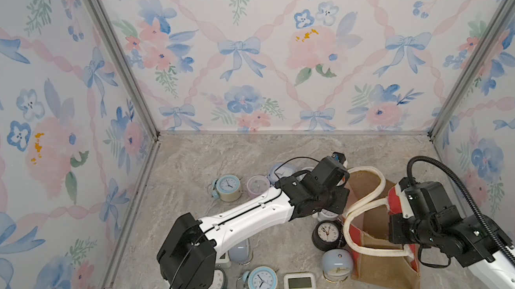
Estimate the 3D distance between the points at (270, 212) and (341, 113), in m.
0.78
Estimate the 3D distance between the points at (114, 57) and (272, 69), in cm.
52.2
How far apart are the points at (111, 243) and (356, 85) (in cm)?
102.5
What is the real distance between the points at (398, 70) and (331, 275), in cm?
73.7
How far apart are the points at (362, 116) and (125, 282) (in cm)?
103.1
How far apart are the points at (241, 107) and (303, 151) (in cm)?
30.6
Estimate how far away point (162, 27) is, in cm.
92.5
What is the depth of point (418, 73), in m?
1.06
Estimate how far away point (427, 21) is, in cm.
91.3
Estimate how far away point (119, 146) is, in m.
1.02
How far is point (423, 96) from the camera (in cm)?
113.2
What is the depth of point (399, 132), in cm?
126.9
